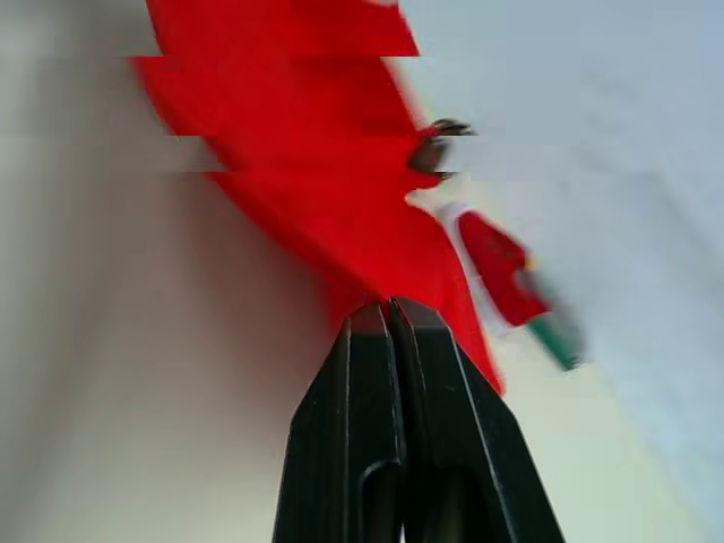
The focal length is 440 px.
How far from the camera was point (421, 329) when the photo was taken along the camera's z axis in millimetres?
72

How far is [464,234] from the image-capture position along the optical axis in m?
0.508

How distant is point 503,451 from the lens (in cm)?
5.7

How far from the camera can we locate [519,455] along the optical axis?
0.189 feet

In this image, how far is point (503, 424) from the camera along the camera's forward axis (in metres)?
0.060

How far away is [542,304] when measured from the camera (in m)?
0.485

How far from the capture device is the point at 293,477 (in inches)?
2.18
